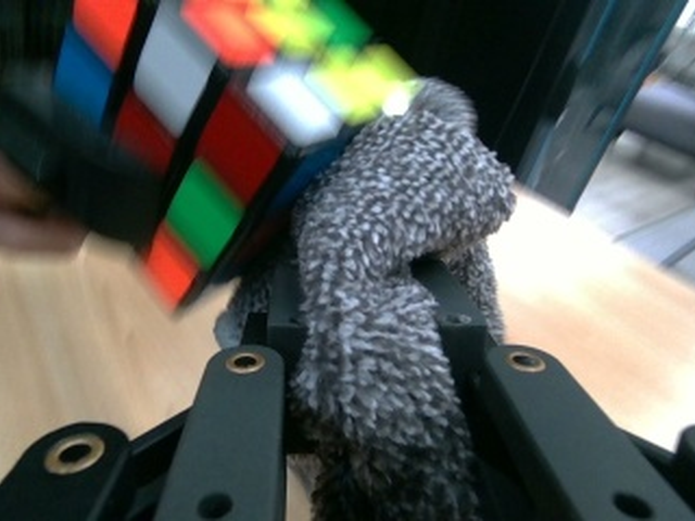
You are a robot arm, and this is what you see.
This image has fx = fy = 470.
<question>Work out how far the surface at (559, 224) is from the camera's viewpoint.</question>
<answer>514mm.</answer>
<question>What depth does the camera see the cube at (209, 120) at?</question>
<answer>82mm.</answer>
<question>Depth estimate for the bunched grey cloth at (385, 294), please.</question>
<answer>80mm.</answer>
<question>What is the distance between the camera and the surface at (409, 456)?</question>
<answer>68mm.</answer>
